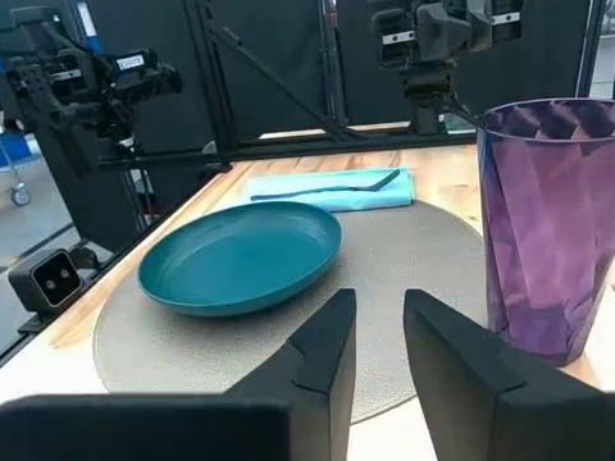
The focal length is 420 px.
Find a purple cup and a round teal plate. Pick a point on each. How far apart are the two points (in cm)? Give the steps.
Purple cup: at (565, 147), depth ≈ 18.8 cm
Round teal plate: at (247, 255), depth ≈ 43.5 cm
Gap across the image ≈ 20.9 cm
Depth gap = 43.5 − 18.8 = 24.7 cm
Distance = √(gap across the image² + depth gap²) = √(20.9² + 24.7²) = 32.4 cm
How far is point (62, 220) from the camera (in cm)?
271.0
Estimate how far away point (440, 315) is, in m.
0.086
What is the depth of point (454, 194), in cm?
52.2
